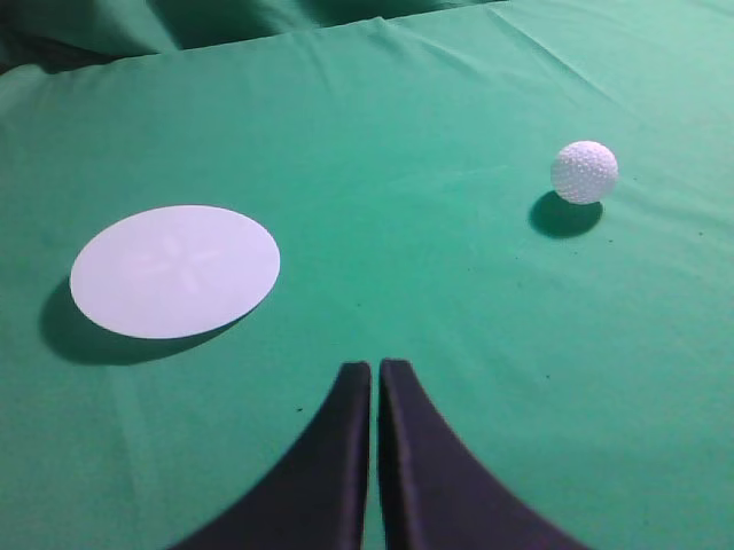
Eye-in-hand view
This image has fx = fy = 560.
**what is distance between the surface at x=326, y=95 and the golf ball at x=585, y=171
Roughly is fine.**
Roughly 270 mm.

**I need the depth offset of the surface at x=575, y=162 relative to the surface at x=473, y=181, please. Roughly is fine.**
Roughly -53 mm.

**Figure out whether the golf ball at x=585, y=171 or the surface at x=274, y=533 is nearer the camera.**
The surface at x=274, y=533.

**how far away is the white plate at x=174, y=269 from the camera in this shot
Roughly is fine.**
Roughly 338 mm.

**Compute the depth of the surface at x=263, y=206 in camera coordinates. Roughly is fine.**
Roughly 396 mm.

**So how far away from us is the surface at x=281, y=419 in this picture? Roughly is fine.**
Roughly 261 mm.

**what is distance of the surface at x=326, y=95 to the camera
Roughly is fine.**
Roughly 530 mm.

